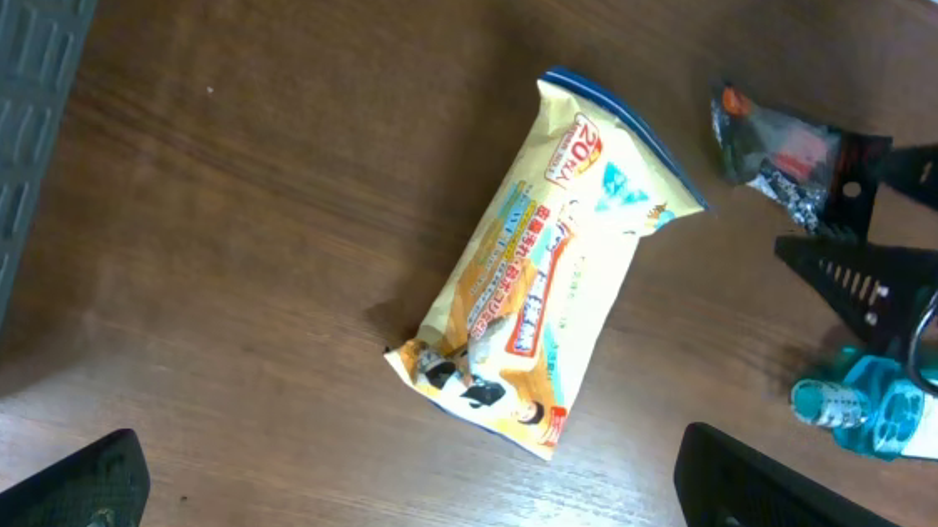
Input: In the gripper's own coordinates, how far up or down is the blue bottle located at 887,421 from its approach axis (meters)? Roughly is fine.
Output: 0.18 down
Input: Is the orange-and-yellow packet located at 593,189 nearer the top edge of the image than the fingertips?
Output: yes
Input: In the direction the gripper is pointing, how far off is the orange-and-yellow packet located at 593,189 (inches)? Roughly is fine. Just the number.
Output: 9
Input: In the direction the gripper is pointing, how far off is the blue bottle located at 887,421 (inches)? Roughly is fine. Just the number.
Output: 8
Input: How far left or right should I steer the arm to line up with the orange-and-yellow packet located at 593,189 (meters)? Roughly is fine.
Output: 0.10 to the right
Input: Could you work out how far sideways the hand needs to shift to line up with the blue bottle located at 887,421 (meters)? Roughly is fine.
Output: 0.32 to the right
